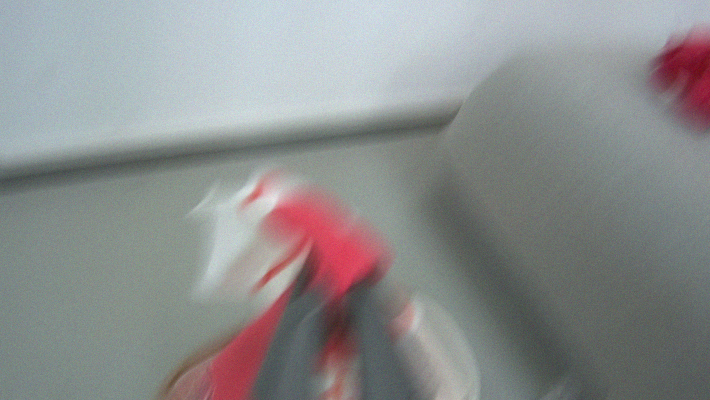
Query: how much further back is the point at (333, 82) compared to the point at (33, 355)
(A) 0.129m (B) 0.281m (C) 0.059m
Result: B
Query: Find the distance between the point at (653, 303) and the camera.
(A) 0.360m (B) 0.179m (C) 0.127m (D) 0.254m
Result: A
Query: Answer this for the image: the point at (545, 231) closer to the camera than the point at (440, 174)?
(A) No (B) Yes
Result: B
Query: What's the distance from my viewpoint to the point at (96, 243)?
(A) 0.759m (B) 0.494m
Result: B
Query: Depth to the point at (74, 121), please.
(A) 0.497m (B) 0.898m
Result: A
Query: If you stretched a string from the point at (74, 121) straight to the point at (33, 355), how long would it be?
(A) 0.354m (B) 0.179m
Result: A
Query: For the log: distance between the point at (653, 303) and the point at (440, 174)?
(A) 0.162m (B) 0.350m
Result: B
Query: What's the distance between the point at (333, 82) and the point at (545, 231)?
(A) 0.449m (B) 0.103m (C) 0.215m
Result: A
